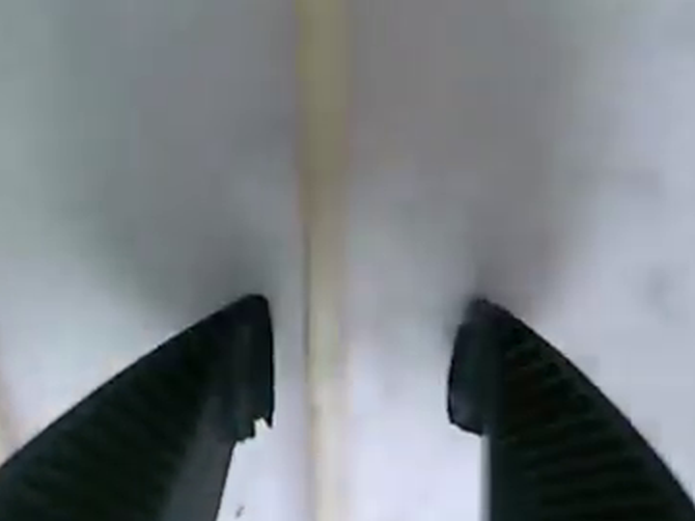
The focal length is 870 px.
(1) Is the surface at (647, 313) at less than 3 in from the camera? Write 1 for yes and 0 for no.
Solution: 0
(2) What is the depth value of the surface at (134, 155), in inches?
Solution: 5.4
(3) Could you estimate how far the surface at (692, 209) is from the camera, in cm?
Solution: 15.2
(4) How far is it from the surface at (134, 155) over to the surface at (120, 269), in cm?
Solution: 2.0
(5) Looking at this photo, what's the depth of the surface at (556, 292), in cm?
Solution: 15.6
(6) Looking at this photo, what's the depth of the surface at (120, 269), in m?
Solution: 0.145
